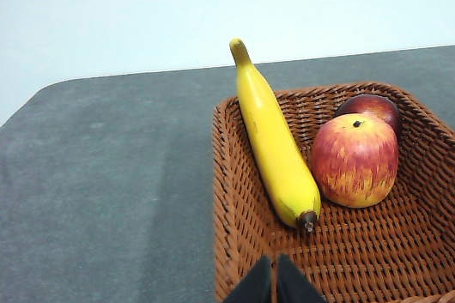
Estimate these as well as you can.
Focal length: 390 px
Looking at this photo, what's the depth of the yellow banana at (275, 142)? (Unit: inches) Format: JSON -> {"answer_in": 13.0}
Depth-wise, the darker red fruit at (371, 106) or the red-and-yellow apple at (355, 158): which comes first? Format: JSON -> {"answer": "red-and-yellow apple"}
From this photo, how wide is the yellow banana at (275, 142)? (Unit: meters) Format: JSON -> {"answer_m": 0.038}
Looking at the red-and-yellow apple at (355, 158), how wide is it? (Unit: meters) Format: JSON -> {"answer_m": 0.068}
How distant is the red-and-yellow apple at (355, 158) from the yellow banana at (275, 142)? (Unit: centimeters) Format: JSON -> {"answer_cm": 7.3}
